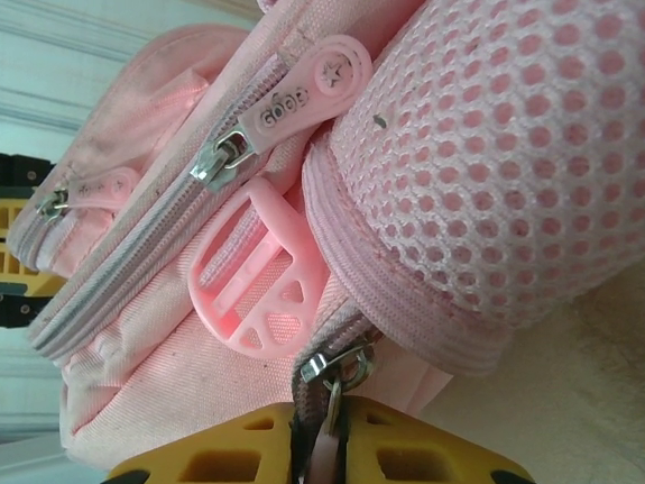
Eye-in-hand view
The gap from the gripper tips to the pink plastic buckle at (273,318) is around 0.026 meters.
